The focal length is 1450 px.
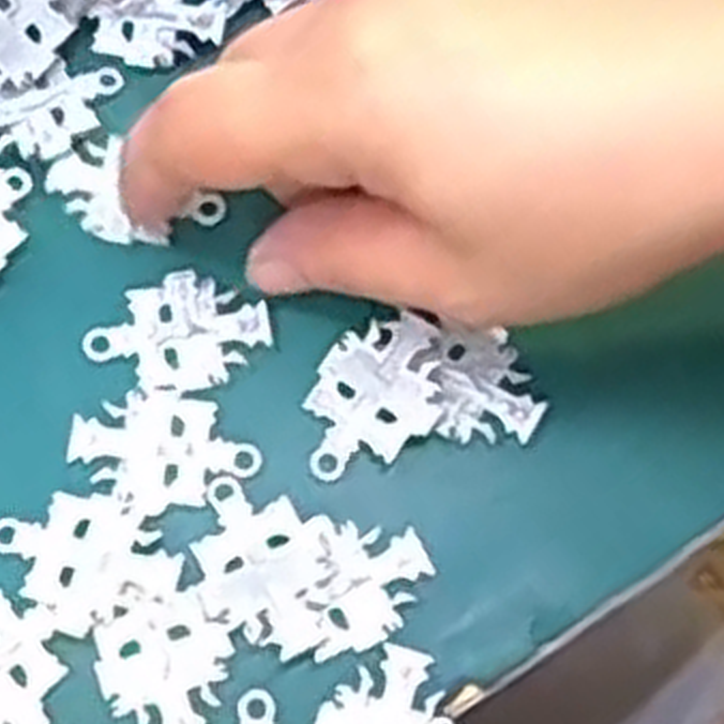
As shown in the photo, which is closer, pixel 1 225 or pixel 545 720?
pixel 1 225

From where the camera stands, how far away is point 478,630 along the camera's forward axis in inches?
11.55

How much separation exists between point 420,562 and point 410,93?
0.101m

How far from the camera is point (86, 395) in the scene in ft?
0.972

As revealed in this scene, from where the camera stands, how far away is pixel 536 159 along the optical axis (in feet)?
0.792

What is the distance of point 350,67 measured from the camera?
0.242 metres

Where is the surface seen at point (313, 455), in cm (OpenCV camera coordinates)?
(-1.0, 1.9, 29.8)

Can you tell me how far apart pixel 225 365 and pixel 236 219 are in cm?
3.3

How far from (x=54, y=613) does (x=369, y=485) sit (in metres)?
0.068

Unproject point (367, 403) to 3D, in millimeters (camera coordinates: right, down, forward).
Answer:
(1, 8, 300)

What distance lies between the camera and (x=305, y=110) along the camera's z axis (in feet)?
0.818

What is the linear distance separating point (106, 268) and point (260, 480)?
0.056 metres

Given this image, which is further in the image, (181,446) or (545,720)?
(545,720)

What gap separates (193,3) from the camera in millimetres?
317

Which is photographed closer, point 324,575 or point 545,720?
point 324,575

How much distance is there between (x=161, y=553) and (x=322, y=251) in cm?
6.8

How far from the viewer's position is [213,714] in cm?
28.2

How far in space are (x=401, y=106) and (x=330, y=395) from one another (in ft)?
0.256

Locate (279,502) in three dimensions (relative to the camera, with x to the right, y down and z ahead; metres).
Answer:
(-0.017, 0.028, 0.293)

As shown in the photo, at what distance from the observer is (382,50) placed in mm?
242

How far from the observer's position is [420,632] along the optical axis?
29.2 cm
